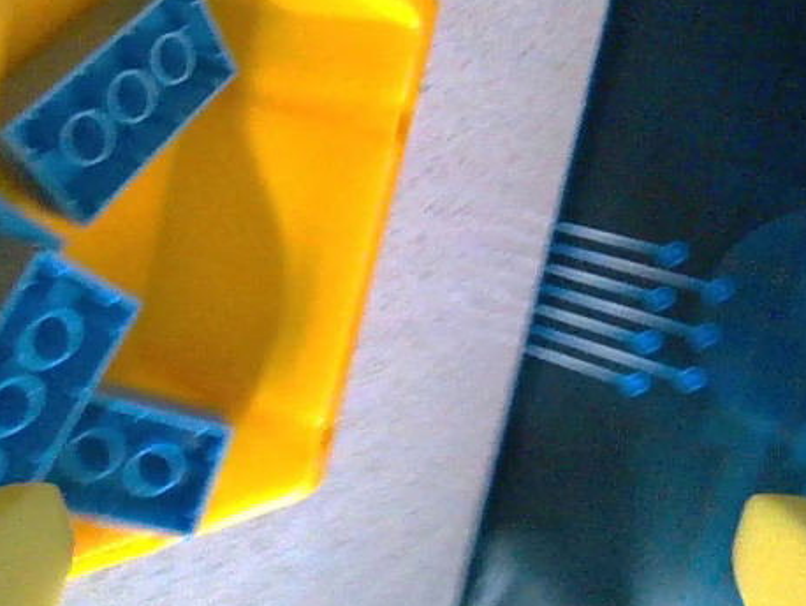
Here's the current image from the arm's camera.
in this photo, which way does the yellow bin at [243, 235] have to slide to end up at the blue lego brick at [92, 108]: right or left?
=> left
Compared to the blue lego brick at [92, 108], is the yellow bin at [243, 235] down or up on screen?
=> down
